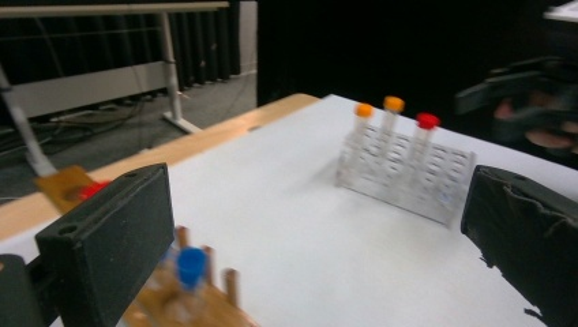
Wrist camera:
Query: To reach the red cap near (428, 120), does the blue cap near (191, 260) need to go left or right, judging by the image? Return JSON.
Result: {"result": "right"}
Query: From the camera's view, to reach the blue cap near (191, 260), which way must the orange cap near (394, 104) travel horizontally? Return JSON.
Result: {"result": "left"}
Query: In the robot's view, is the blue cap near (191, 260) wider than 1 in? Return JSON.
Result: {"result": false}
